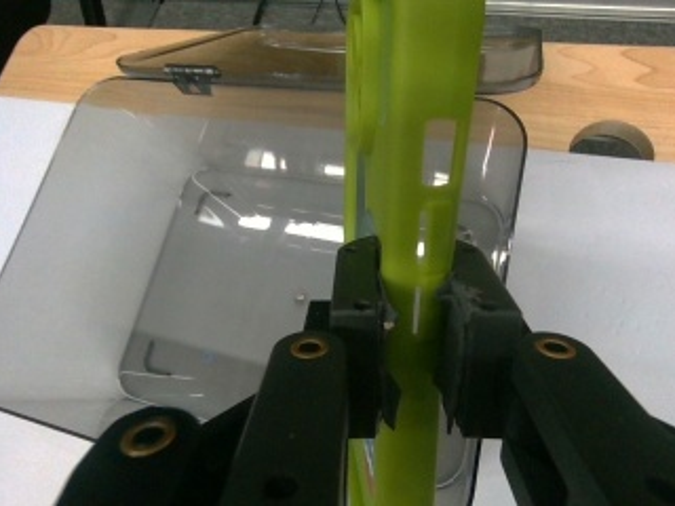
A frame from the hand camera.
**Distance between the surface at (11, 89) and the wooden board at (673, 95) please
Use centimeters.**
55.6 centimeters

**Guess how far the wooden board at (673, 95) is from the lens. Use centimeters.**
28.2 centimeters

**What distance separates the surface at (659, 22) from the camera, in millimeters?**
961 millimeters

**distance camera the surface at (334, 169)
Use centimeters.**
31.0 centimeters

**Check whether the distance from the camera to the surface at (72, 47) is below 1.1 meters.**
Yes

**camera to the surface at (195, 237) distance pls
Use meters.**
0.322 meters

